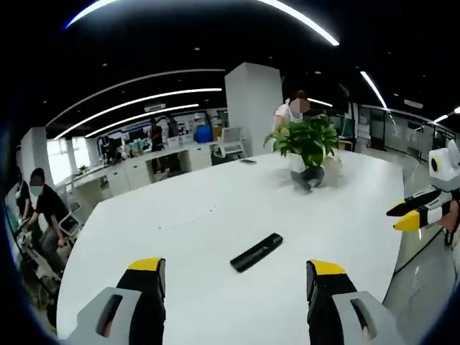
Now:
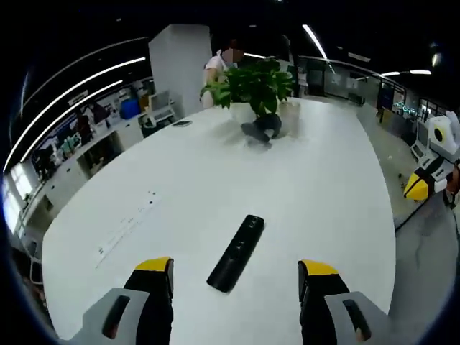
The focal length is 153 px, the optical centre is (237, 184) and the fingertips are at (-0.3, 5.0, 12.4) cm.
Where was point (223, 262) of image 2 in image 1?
[247, 255]
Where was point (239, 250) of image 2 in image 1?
[261, 251]
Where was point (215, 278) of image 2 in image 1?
[237, 262]
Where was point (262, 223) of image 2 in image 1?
[281, 240]
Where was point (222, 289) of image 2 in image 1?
[238, 269]
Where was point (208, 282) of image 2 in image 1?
[231, 262]
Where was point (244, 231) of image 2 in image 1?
[268, 241]
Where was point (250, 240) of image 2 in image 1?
[270, 247]
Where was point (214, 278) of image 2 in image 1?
[236, 261]
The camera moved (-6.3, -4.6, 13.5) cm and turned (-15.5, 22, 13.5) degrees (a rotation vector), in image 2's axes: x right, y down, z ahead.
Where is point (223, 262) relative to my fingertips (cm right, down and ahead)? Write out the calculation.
Match in image 1: (247, 255)
Lens distortion: small
Corrected for the turn = (247, 255) rotated by (15.5, -22, -13.5) degrees = (200, 213)
Parallax in y = 213 - 262 = -49 px
Pixels from centre = 213 - 184 = 29 px
Depth = (focal length · move down - pixels from centre · move ahead) / parallax = (153 · (-4.6) - 29 · 13.5) / (-49) = (-703.8 - 391.5) / (-49) = -1095.3 / (-49) = 22.4 cm
Right of the camera ≈ -2.2 cm
Down from the camera ≈ 12.8 cm
From the fingertips = (right, down, depth) - fingertips = (-2.2, 12.8, 22.4) - (-0.3, 5.0, 12.4) = (-1.9, 7.8, 10.0) cm
Between the fingers? no
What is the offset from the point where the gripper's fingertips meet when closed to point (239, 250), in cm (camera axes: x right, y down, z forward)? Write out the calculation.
Match in image 1: (261, 251)
Lens distortion: small
Corrected for the turn = (261, 251) rotated by (15.5, -22, -13.5) degrees = (211, 206)
Parallax in y = 206 - 250 = -44 px
Pixels from centre = 206 - 184 = 22 px
Depth = (focal length · move down - pixels from centre · move ahead) / parallax = (153 · (-4.6) - 22 · 13.5) / (-44) = (-703.8 - 297) / (-44) = -1000.8 / (-44) = 22.7 cm
Right of the camera ≈ 0.3 cm
Down from the camera ≈ 10.6 cm
From the fingertips = (right, down, depth) - fingertips = (0.3, 10.6, 22.7) - (-0.3, 5.0, 12.4) = (0.6, 5.6, 10.3) cm
Between the fingers? no
